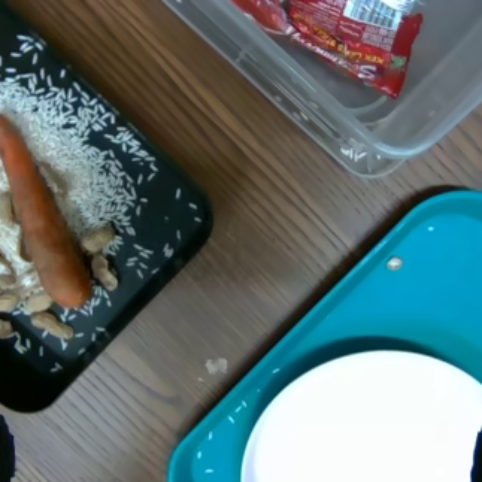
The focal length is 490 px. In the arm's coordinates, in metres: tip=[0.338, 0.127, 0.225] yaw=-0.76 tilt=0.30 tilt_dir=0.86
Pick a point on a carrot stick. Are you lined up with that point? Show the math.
Carrot stick: pixel (38, 209)
Going straight down, the gripper lands at: (249, 267)
Gap right in the picture ≈ -0.132 m
Gap up in the picture ≈ 0.037 m
Picture right, in the arm's axes = (cos(yaw), sin(yaw)) = (cos(-0.76), sin(-0.76)) = (0.725, -0.689)
Picture up, in the arm's axes = (-sin(yaw), cos(yaw)) = (0.689, 0.725)
Move = gap right × picture right + gap up × picture up = -0.132 × (0.725, -0.689) + 0.037 × (0.689, 0.725) = (-0.070, 0.118) m
Goal = tip + move = (0.338, 0.127) + (-0.070, 0.118) = (0.268, 0.245) m
Distance to move = √((-0.070)² + 0.118²) = 0.137 m
Lined up (within 0.02 m)? 0.137 ≥ 0.02, so no
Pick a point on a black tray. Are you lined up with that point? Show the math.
Black tray: pixel (163, 224)
Going straight down, the gripper lands at: (249, 267)
Gap right in the picture ≈ -0.057 m
Gap up in the picture ≈ 0.028 m
Picture right, in the arm's axes = (cos(yaw), sin(yaw)) = (cos(-0.76), sin(-0.76)) = (0.725, -0.689)
Picture up, in the arm's axes = (-sin(yaw), cos(yaw)) = (0.689, 0.725)
Move = gap right × picture right + gap up × picture up = -0.057 × (0.725, -0.689) + 0.028 × (0.689, 0.725) = (-0.022, 0.060) m
Goal = tip + move = (0.338, 0.127) + (-0.022, 0.060) = (0.316, 0.187) m
Distance to move = √((-0.022)² + 0.060²) = 0.064 m
Lined up (within 0.02 m)? 0.064 ≥ 0.02, so no
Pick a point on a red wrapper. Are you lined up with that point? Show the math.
Red wrapper: pixel (340, 30)
Going straight down, the gripper lands at: (249, 267)
Gap right in the picture ≈ 0.050 m
Gap up in the picture ≈ 0.140 m
Picture right, in the arm's axes = (cos(yaw), sin(yaw)) = (cos(-0.76), sin(-0.76)) = (0.725, -0.689)
Picture up, in the arm's axes = (-sin(yaw), cos(yaw)) = (0.689, 0.725)
Move = gap right × picture right + gap up × picture up = 0.050 × (0.725, -0.689) + 0.140 × (0.689, 0.725) = (0.133, 0.067) m
Goal = tip + move = (0.338, 0.127) + (0.133, 0.067) = (0.471, 0.194) m
Distance to move = √(0.133² + 0.067²) = 0.149 m
Lined up (within 0.02 m)? 0.149 ≥ 0.02, so no
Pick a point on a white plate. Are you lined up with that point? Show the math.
White plate: pixel (372, 446)
Going straight down, the gripper lands at: (249, 267)
Gap right in the picture ≈ 0.086 m
Gap up in the picture ≈ -0.122 m
Picture right, in the arm's axes = (cos(yaw), sin(yaw)) = (cos(-0.76), sin(-0.76)) = (0.725, -0.689)
Picture up, in the arm's axes = (-sin(yaw), cos(yaw)) = (0.689, 0.725)
Move = gap right × picture right + gap up × picture up = 0.086 × (0.725, -0.689) + (-0.122) × (0.689, 0.725) = (-0.022, -0.148) m
Goal = tip + move = (0.338, 0.127) + (-0.022, -0.148) = (0.316, -0.021) m
Distance to move = √((-0.022)² + (-0.148)²) = 0.150 m
Lined up (within 0.02 m)? 0.150 ≥ 0.02, so no
